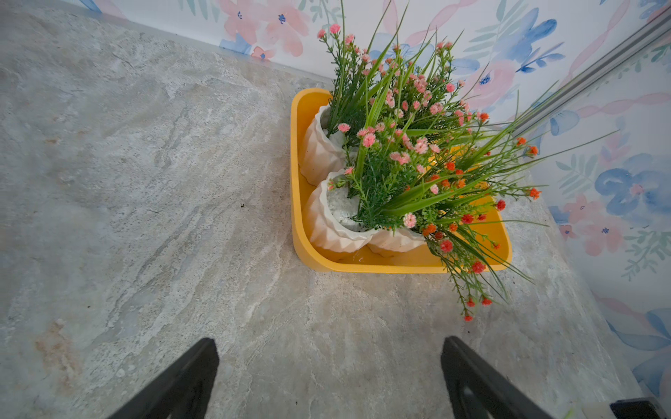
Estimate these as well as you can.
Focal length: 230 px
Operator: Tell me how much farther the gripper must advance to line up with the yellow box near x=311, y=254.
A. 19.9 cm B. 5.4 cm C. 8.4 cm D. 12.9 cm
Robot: D
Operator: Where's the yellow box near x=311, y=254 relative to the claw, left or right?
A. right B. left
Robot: B
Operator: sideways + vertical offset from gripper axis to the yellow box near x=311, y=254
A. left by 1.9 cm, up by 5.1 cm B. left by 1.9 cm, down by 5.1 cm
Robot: B
